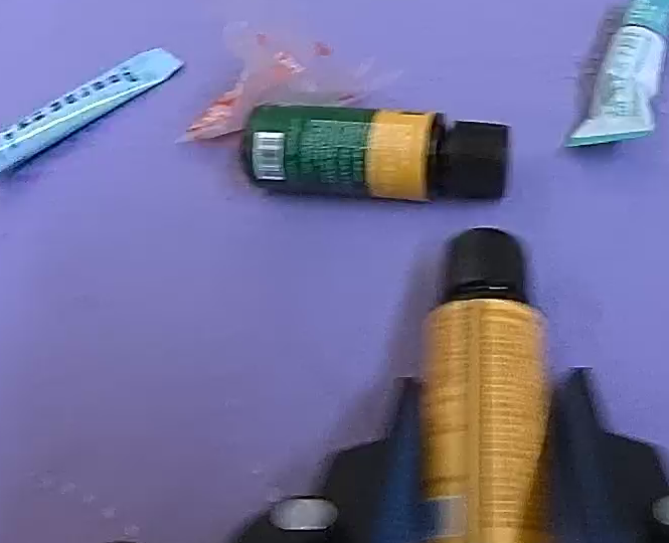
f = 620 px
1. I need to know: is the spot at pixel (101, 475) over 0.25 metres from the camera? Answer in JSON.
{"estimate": false}
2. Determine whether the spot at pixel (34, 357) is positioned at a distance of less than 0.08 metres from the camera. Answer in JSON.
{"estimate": false}
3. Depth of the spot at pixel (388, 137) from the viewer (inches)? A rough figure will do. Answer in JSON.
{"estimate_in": 6}
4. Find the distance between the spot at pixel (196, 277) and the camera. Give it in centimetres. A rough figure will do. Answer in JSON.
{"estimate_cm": 16}
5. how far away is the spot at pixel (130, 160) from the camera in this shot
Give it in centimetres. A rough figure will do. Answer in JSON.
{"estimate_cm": 20}
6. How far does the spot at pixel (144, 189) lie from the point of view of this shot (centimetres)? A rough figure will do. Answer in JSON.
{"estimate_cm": 19}
